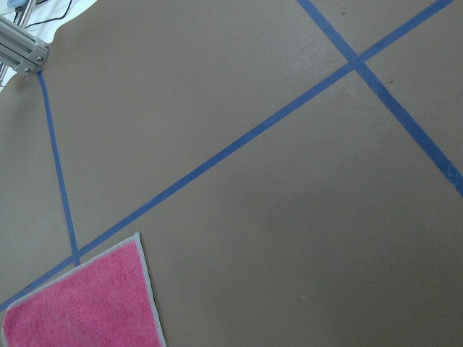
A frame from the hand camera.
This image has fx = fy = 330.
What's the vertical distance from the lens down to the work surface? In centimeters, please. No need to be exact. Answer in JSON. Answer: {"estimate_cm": 30}
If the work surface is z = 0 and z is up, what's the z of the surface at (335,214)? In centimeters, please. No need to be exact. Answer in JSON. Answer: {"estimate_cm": 0}
